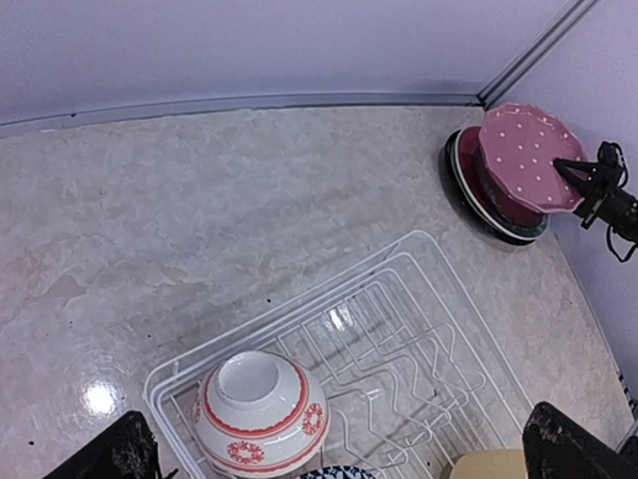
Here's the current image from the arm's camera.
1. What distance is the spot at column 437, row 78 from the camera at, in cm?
74.9 centimetres.
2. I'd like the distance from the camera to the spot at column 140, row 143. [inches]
18.4 inches.
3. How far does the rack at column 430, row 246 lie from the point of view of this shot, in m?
0.583 metres.
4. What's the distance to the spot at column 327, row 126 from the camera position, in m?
0.604 metres.
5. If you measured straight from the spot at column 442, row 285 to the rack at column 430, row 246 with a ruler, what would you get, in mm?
58 millimetres.
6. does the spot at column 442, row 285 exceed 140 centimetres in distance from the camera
No.
